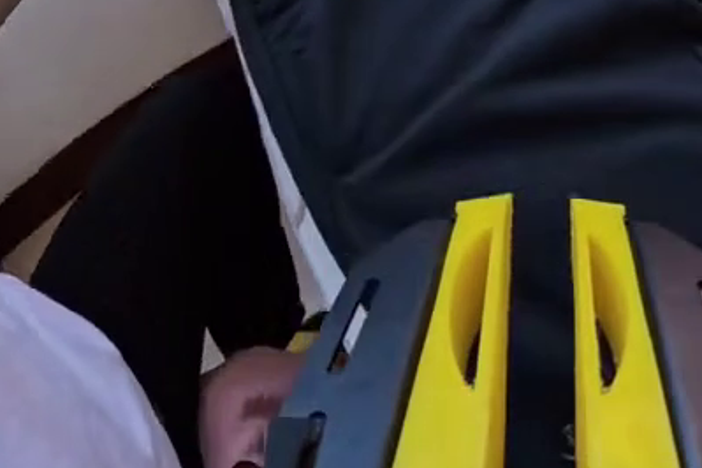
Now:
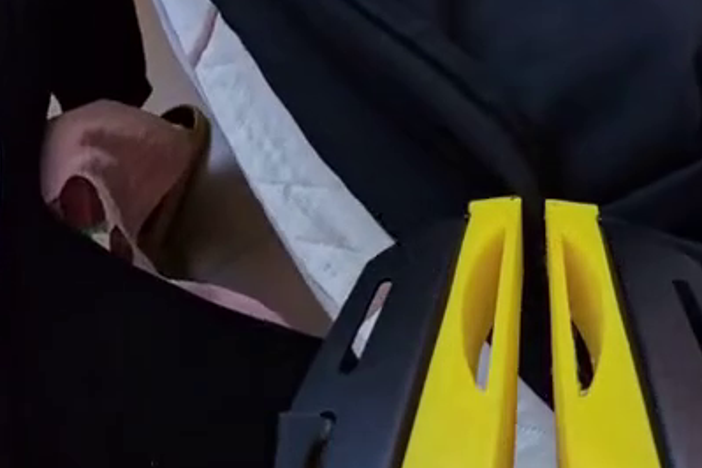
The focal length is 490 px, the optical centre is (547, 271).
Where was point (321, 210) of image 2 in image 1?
out of view
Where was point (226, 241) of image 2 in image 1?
hidden
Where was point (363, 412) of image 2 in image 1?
on the gripper
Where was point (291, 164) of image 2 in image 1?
out of view
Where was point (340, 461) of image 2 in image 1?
on the gripper
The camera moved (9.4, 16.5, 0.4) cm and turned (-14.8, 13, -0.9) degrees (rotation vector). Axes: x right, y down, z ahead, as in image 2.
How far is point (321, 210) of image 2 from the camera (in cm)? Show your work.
Match in image 1: out of view, so can't triangulate
Depth ~ 21.5 cm
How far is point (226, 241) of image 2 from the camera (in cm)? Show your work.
Match in image 1: hidden, so can't triangulate
Depth ~ 72.3 cm
